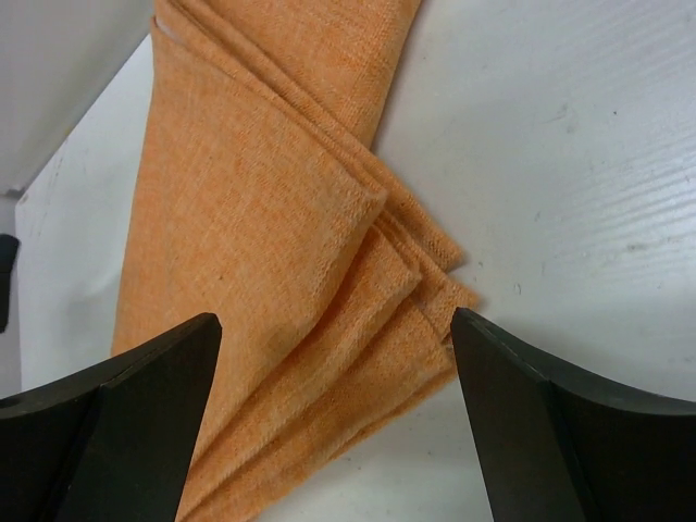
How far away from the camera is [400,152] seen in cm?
21.2

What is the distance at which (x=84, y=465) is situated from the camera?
0.075m

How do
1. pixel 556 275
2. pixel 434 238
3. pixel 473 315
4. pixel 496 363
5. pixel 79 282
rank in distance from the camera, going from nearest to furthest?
pixel 496 363 → pixel 473 315 → pixel 556 275 → pixel 434 238 → pixel 79 282

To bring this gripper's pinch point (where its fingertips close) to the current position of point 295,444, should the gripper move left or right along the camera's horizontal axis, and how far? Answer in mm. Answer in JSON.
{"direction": "left", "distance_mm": 21}

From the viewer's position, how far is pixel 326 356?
19.2 cm

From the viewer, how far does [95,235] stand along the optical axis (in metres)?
0.456

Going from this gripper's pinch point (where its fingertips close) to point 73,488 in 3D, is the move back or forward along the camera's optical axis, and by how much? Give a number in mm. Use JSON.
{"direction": "back", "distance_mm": 77}

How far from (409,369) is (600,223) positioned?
0.306 ft

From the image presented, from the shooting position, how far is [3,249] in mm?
307

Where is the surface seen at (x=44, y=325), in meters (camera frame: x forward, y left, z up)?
(0.560, 0.403, -0.081)

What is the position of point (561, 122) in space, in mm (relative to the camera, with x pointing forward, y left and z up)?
(166, -82, 55)

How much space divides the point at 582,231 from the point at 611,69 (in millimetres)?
60

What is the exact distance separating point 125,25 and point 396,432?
42.9 cm

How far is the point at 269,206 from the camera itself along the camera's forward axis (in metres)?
0.223

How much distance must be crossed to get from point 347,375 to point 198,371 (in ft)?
0.270

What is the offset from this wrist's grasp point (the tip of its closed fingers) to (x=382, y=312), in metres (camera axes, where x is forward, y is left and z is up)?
(0.030, -0.019, -0.001)

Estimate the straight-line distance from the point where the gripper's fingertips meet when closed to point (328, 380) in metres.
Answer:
0.052

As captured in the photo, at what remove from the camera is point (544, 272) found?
0.168m

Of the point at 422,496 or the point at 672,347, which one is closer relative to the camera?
the point at 672,347

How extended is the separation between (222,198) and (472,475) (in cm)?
19.4

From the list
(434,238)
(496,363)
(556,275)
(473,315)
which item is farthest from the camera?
(434,238)

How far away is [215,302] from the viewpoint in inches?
9.69

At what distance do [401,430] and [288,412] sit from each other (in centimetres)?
5.5

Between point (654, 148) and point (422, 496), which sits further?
point (422, 496)

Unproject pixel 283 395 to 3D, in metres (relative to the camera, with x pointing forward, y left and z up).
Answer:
(0.202, 0.031, -0.062)

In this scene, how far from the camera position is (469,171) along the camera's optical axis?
18.9cm

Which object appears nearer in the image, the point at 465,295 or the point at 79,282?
the point at 465,295
